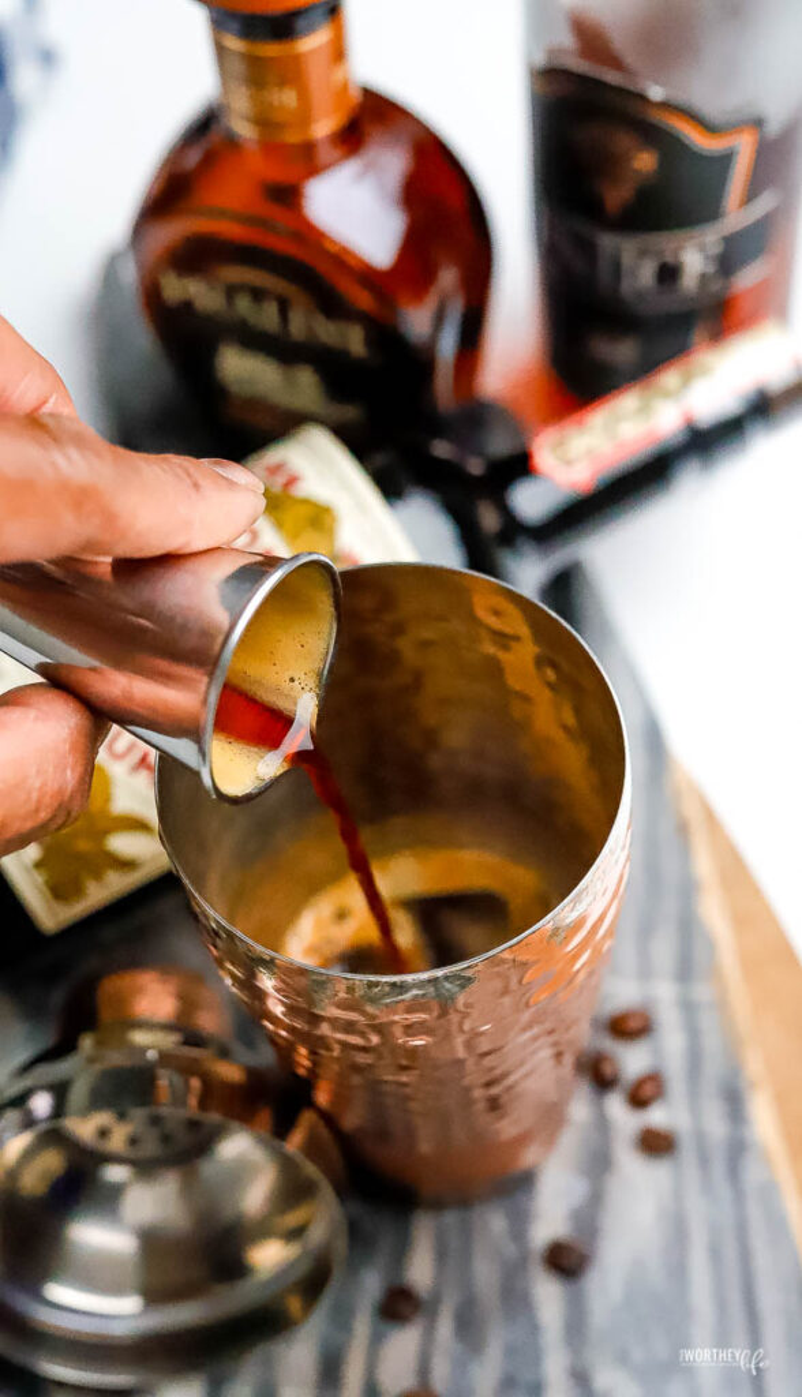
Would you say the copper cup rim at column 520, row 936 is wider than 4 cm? yes
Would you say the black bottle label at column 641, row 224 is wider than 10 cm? no
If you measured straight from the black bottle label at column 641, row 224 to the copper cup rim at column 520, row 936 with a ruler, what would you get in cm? Around 20.7 cm.
